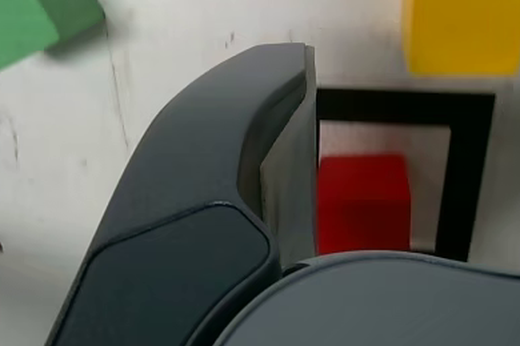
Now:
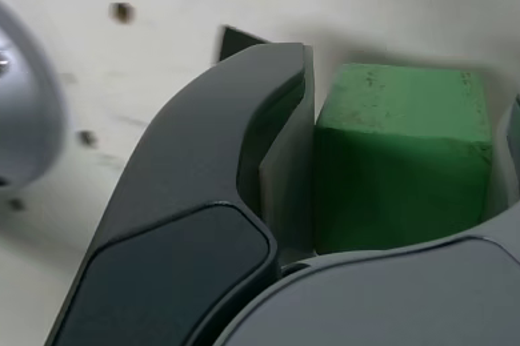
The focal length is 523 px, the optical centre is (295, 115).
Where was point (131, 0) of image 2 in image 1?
out of view
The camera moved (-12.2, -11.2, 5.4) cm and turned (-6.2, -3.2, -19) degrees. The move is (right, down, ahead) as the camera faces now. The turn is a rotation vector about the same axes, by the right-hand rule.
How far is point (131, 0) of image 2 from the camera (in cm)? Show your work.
In image 1: out of view, so can't triangulate
Estimated depth ≈ 19.1 cm
